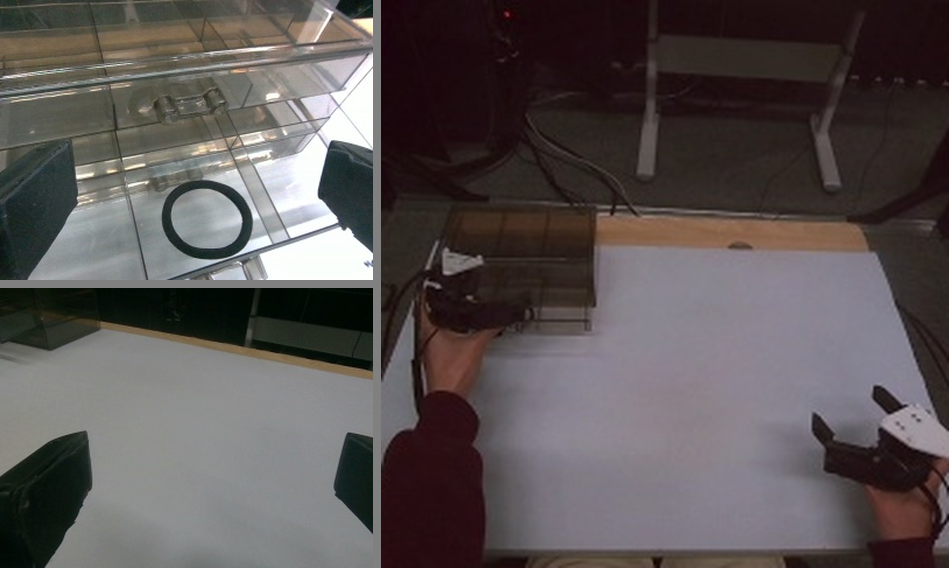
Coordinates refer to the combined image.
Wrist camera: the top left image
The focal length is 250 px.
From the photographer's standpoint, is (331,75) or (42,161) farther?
(331,75)

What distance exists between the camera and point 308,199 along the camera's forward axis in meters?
0.202

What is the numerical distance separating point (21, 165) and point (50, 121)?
44 mm

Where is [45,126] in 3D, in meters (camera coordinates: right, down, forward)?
(-0.062, -0.006, 0.108)

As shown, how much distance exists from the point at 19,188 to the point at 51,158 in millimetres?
15

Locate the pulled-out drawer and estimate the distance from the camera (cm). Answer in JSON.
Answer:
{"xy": [270, 192], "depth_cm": 20.1}

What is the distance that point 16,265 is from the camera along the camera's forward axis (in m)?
0.058

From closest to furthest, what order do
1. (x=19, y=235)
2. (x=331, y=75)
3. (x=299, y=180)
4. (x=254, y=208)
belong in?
1. (x=19, y=235)
2. (x=331, y=75)
3. (x=254, y=208)
4. (x=299, y=180)

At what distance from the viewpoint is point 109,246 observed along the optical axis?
0.161 metres

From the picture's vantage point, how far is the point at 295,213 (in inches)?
7.60

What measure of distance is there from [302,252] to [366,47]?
0.440ft

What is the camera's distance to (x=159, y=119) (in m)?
0.119

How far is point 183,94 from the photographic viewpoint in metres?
0.121

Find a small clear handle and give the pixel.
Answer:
[189, 105]

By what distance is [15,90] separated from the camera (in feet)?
0.298

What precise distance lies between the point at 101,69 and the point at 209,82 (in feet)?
0.163

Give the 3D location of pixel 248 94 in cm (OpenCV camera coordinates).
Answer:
(3.4, -2.5, 13.9)

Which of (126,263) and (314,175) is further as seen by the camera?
(314,175)

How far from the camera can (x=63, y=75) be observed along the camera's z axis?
9.9 centimetres
